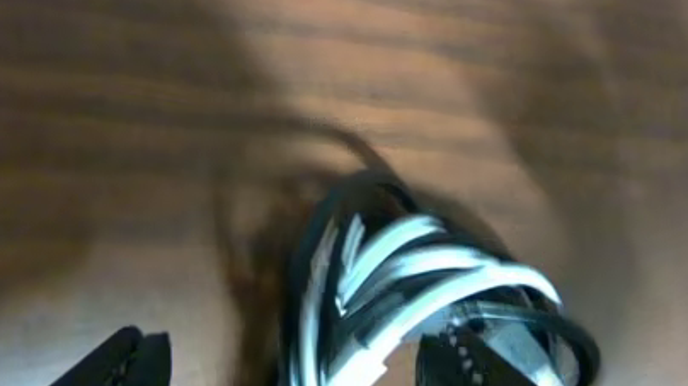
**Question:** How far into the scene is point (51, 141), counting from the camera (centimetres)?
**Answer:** 11.0 cm

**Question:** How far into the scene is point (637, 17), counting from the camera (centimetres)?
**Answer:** 25.1 cm

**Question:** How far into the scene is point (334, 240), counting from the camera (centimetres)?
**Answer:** 14.3 cm

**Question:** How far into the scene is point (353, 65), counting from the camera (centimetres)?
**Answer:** 15.7 cm

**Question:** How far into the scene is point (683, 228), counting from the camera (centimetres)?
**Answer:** 28.0 cm

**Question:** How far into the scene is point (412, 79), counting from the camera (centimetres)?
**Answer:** 17.0 cm

